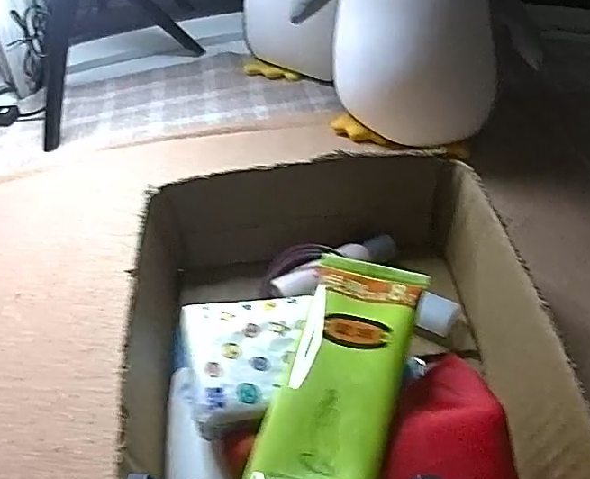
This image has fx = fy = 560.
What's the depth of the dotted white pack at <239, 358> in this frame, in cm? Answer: It's about 20.8 centimetres away.
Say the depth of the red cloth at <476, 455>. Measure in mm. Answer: Estimated at 177 millimetres.
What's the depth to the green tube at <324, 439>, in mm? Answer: Estimated at 179 millimetres.
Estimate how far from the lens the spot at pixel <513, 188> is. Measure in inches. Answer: The depth is 14.7 inches.
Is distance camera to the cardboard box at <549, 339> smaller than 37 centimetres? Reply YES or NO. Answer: YES
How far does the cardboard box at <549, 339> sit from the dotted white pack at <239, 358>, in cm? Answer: Estimated: 12.7 centimetres.
